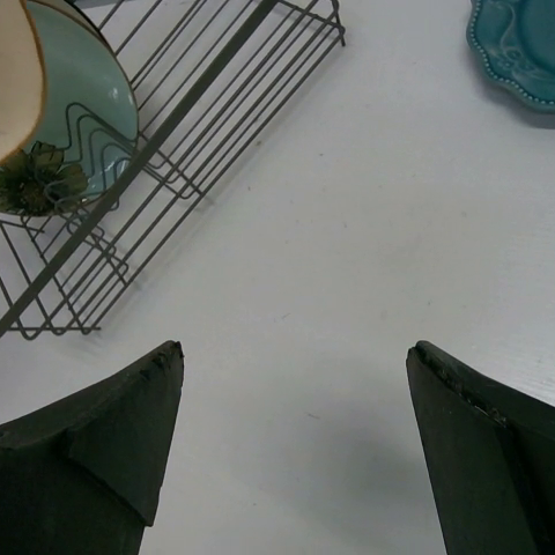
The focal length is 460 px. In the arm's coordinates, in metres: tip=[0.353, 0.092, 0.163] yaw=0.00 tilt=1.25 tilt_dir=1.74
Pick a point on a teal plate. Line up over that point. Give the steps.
Teal plate: at (75, 156)
Spot straight below the gripper: (416, 403)
Error right in the picture ≈ -0.287 m
Error up in the picture ≈ 0.238 m
Picture right, in the arm's axes = (cos(yaw), sin(yaw)) = (cos(0.00), sin(0.00)) = (1.000, 0.000)
Picture up, in the arm's axes = (-sin(yaw), cos(yaw)) = (0.000, 1.000)
Move = error right × picture right + error up × picture up = -0.287 × (1.000, 0.000) + 0.238 × (0.000, 1.000) = (-0.287, 0.238) m
Goal = tip + move = (0.353, 0.092) + (-0.287, 0.238) = (0.066, 0.330) m
Distance to move = √((-0.287)² + 0.238²) = 0.373 m
Lined up to begin with (within 0.02 m)? 0.373 ≥ 0.02, so no
